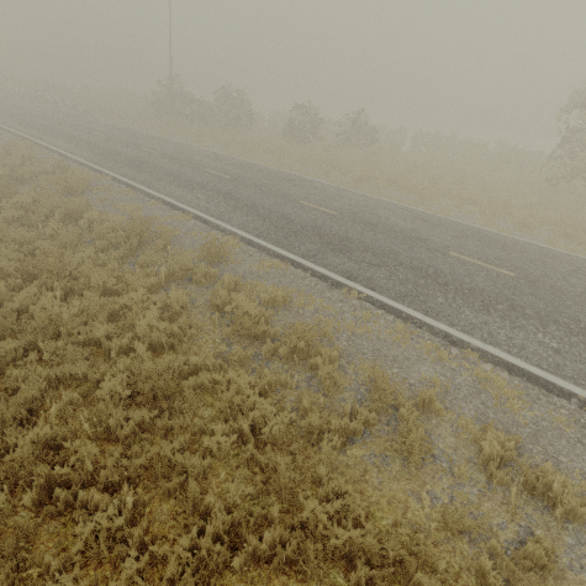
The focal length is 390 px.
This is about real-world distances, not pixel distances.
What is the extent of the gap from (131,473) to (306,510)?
219 centimetres

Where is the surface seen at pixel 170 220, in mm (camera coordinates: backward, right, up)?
(-12622, -3979, 2406)

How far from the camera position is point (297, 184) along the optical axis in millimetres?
16868

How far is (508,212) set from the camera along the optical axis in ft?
53.7

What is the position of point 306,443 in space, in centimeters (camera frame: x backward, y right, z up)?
(-582, 19, -211)

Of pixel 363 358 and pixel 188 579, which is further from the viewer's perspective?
pixel 363 358

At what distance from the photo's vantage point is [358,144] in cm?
2796

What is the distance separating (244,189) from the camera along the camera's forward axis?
607 inches

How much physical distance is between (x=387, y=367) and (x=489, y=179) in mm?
18329

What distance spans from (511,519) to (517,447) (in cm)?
122

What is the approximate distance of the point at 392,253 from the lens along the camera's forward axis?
10985 mm

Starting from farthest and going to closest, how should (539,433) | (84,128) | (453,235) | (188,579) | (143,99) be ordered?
1. (143,99)
2. (84,128)
3. (453,235)
4. (539,433)
5. (188,579)

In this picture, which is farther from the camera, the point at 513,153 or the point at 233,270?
the point at 513,153

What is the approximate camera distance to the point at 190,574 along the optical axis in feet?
13.7

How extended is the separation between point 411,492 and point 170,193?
1281cm

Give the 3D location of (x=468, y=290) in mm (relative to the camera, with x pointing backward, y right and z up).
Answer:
(-9446, 4146, 97)

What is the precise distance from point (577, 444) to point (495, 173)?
837 inches

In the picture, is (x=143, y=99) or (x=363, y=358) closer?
(x=363, y=358)

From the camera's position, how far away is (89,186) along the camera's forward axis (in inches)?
580

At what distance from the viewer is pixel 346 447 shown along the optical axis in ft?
18.8

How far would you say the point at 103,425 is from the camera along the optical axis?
5.56 m

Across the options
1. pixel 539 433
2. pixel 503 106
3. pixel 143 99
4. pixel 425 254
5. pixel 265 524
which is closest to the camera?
pixel 265 524

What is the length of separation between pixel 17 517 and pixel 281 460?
3064mm
